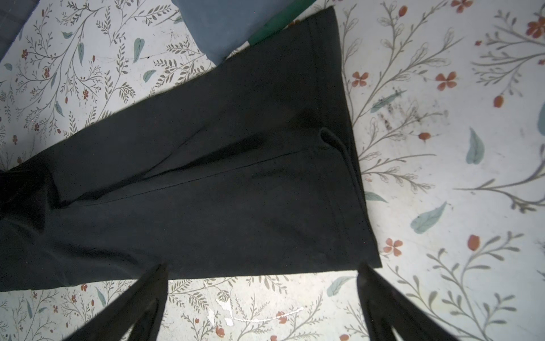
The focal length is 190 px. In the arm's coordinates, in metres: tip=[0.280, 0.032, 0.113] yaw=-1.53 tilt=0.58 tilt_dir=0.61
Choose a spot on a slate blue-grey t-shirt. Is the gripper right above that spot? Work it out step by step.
Slate blue-grey t-shirt: pixel (224, 26)
Going straight down, the gripper lands at: (293, 225)
Gap right in the image ≈ -0.054 m
Gap up in the image ≈ 0.165 m
Image right, in the arm's axes = (cos(yaw), sin(yaw)) = (cos(-1.53), sin(-1.53)) = (0.041, -0.999)
Image up, in the arm's axes = (-sin(yaw), cos(yaw)) = (0.999, 0.041)
Move = gap right * image right + gap up * image up = -0.054 * (0.041, -0.999) + 0.165 * (0.999, 0.041) = (0.163, 0.061) m
Goal = tip + move = (0.280, 0.032) + (0.163, 0.061) = (0.443, 0.093) m
Distance to move = sqrt(0.163^2 + 0.061^2) = 0.174 m
Lined up (within 0.02 m)? 0.174 >= 0.02, so no
